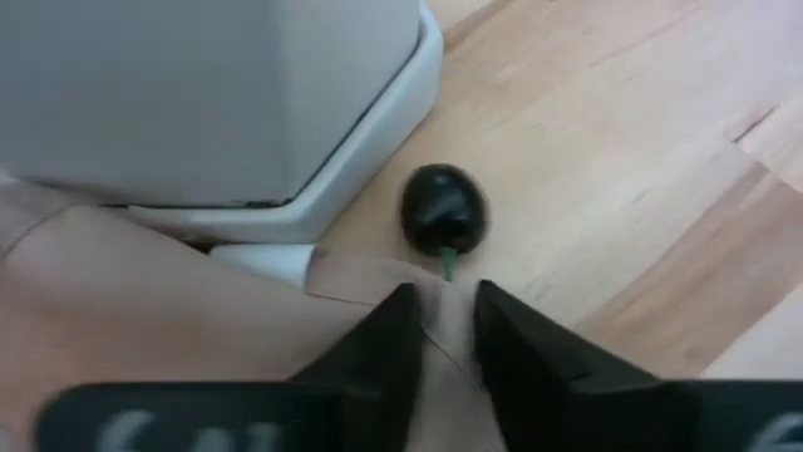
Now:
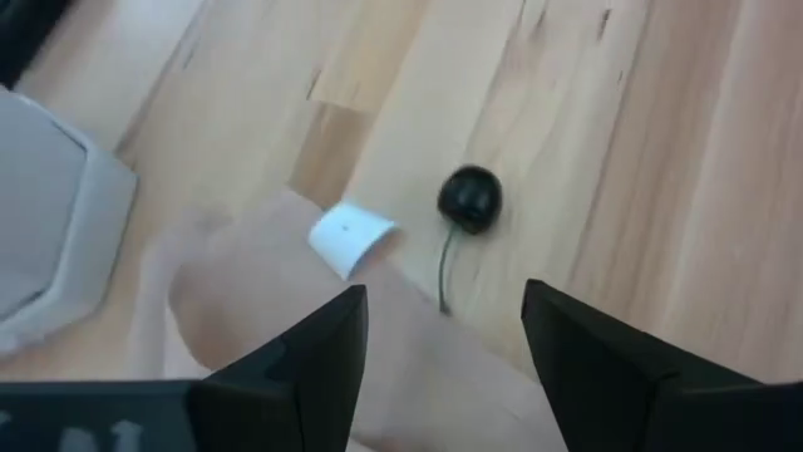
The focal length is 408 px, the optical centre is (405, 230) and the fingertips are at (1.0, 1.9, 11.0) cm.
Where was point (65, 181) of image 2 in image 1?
[380, 72]
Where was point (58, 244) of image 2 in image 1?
[327, 155]
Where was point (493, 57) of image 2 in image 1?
out of view
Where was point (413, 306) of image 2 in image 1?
out of view
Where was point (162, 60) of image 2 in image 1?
out of view
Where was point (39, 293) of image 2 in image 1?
[274, 206]
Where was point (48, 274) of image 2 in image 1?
[300, 186]
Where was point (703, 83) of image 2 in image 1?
out of view
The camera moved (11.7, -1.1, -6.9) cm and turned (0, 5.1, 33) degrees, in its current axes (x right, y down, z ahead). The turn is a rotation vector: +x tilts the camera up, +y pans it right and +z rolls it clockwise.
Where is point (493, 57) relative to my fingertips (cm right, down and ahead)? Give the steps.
In image 1: out of view, so can't triangulate
Depth by eye ≈ 18.3 cm
Right of the camera = (x - centre x) * depth / focal length = (493 - 405) * 18.3 / 408 = 3.9 cm
Down from the camera = (y - centre y) * depth / focal length = (57 - 230) * 18.3 / 408 = -7.8 cm
Offset = (right, down, depth) - fingertips = (3.9, -7.8, 18.3) - (1.0, 1.9, 11.0) = (2.9, -9.7, 7.3) cm
If I closed now, would that point be between the fingertips? no
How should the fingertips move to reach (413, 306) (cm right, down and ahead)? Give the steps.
In image 1: out of view, so can't triangulate
Depth by eye ≈ 15.8 cm
Right of the camera = (x - centre x) * depth / focal length = (413 - 405) * 15.8 / 408 = 0.3 cm
Down from the camera = (y - centre y) * depth / focal length = (306 - 230) * 15.8 / 408 = 2.9 cm
Offset = (right, down, depth) - fingertips = (0.3, 2.9, 15.8) - (1.0, 1.9, 11.0) = (-0.7, 1.0, 4.8) cm
If I closed now, would that point be between the fingertips? no
